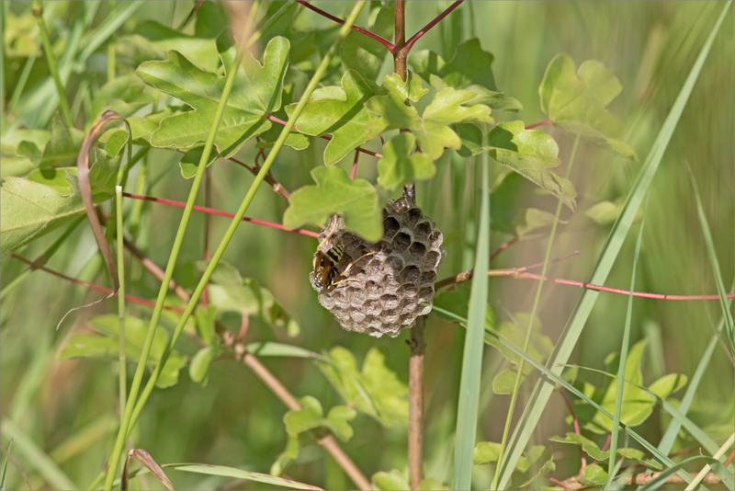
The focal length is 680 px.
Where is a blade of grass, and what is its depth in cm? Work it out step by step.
Pixel: (568, 386)
Edges: (434, 305), (691, 478)
Size in the image = √((691 - 434)² + (478 - 305)²) = 310 px
Actual size ≈ 8.1 cm
Depth = focal length × actual size / size in the image = 680 × 8.1 / 310 = 17.8 cm
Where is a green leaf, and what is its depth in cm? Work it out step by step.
Pixel: (209, 92)
Edges: (151, 136), (281, 81)
Size in the image = √((281 - 151)² + (136 - 81)²) = 141 px
Actual size ≈ 3.9 cm
Depth = focal length × actual size / size in the image = 680 × 3.9 / 141 = 18.8 cm
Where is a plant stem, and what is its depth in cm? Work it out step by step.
Pixel: (120, 305)
Edges: (118, 186), (120, 423)
Size in the image = √((120 - 118)² + (423 - 186)²) = 237 px
Actual size ≈ 6.8 cm
Depth = focal length × actual size / size in the image = 680 × 6.8 / 237 = 19.5 cm
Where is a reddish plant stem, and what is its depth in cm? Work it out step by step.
Pixel: (221, 213)
Edges: (122, 193), (317, 235)
Size in the image = √((317 - 122)² + (235 - 193)²) = 199 px
Actual size ≈ 6.1 cm
Depth = focal length × actual size / size in the image = 680 × 6.1 / 199 = 20.8 cm
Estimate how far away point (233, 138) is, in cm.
18.5
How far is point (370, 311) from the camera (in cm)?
19.7
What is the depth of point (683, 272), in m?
0.263
